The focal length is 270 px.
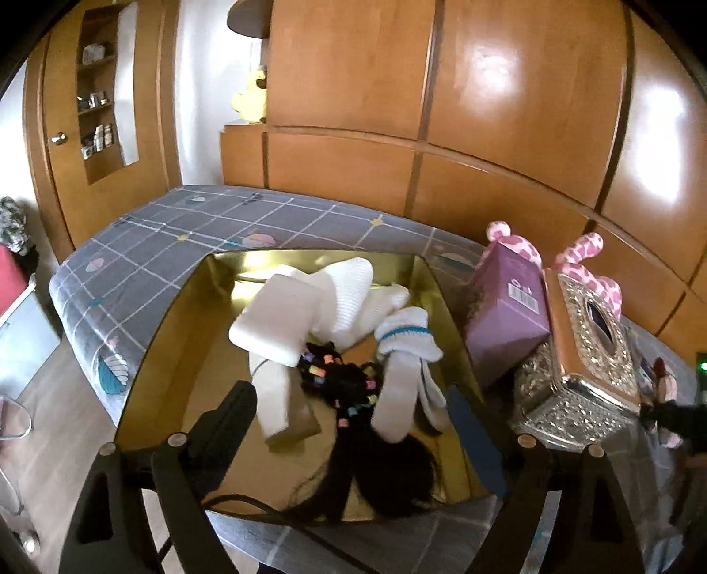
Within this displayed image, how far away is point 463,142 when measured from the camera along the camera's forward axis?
1.337ft

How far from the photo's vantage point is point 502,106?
1.073 ft

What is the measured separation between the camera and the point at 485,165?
1.373 feet

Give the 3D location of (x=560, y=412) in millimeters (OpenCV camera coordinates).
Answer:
(167, 83, 156)

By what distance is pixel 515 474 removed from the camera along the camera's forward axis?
57 mm

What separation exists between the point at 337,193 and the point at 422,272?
37.3 centimetres

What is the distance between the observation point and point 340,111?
0.464m

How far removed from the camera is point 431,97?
0.377m

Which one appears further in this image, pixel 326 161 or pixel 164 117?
pixel 164 117

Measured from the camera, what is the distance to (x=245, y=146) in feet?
2.005

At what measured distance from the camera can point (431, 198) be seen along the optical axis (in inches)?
19.99

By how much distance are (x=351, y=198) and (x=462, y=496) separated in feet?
1.932

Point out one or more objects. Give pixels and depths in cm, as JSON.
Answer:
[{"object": "purple box", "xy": [508, 318], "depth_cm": 19.4}, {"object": "gold tray", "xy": [177, 336], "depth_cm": 24.0}]

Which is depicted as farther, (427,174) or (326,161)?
(326,161)

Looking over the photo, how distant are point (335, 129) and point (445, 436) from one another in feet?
1.938

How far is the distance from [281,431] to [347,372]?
71mm

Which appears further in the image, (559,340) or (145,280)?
(145,280)

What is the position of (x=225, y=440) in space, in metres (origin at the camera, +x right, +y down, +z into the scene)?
(-0.041, 0.044, 0.075)
